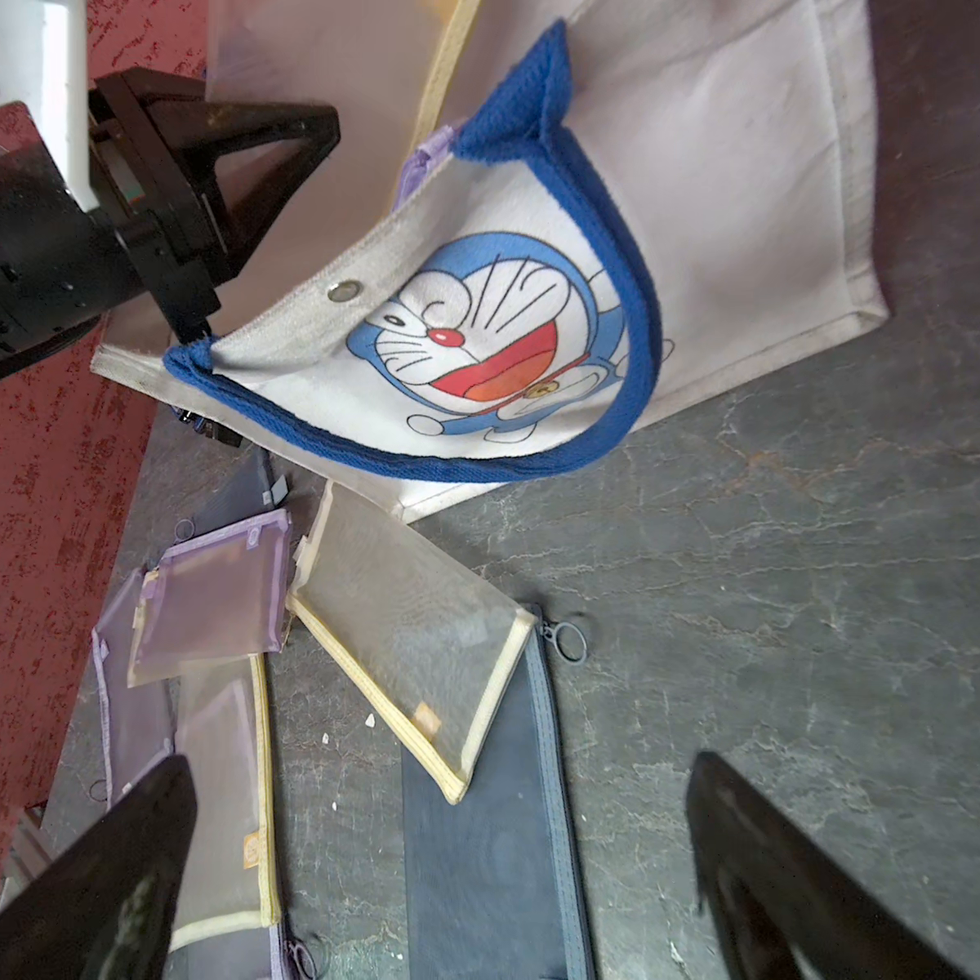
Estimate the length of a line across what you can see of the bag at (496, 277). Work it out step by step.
Actual size ≈ 26.4 cm
Edges: (224, 407), (870, 99)
Size in the image = sqrt((870 - 224)^2 + (407 - 99)^2) = 716 px
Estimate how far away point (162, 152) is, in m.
0.19
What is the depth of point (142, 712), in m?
0.59
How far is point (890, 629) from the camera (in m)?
0.24
